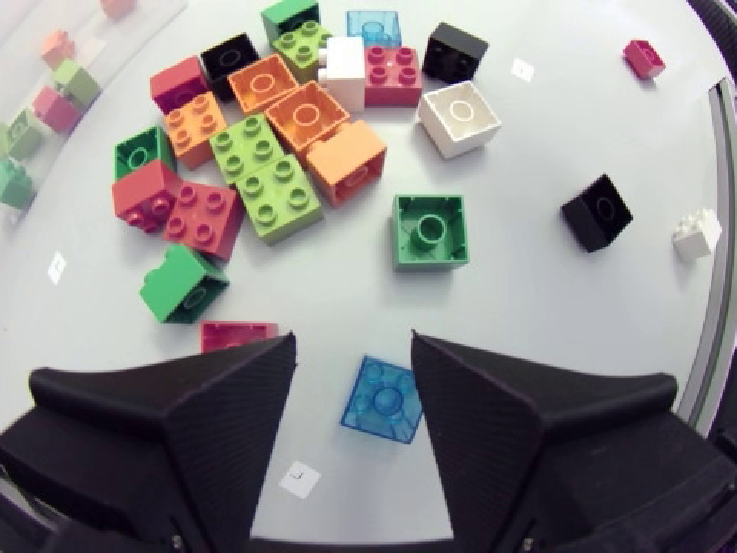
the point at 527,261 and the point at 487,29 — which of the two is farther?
the point at 487,29

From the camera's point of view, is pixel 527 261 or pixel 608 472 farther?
pixel 527 261

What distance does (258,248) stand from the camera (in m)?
0.17

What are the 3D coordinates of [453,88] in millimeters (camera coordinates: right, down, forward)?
(46, -98, 161)

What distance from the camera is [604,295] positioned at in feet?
0.56

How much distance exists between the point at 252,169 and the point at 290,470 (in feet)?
0.49

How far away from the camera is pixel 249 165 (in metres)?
0.15

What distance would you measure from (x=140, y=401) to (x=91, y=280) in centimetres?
18.0

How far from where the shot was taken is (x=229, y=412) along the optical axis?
0.198ft

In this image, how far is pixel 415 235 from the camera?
154 millimetres

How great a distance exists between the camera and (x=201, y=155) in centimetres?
16.6

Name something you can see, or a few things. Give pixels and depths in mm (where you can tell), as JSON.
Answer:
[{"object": "green brick", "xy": [430, 231], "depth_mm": 159}, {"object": "black brick", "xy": [594, 211], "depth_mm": 158}, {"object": "white brick", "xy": [459, 114], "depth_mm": 164}, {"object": "see-through blue brick", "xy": [383, 401]}]

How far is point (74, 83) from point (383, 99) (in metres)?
0.22

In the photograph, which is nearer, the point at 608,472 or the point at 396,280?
the point at 608,472

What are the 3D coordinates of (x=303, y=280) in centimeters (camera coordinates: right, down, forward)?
(-3.1, 0.2, 16.6)

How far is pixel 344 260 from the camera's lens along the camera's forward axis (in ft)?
0.55

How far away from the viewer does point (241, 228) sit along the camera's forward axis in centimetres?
16.9

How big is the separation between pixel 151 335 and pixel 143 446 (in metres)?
0.15
